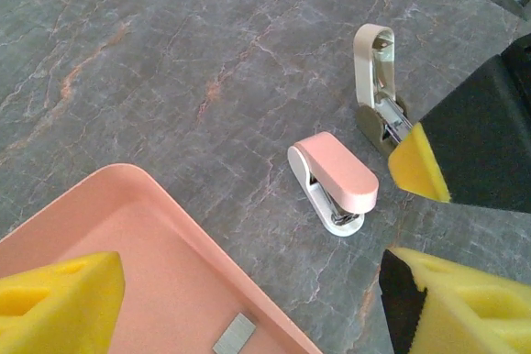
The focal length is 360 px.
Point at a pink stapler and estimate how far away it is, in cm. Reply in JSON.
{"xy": [340, 188], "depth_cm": 20.3}
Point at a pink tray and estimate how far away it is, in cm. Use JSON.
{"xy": [188, 290], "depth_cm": 20.9}
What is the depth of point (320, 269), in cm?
22.1
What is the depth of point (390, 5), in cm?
34.2
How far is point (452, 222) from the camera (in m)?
0.239
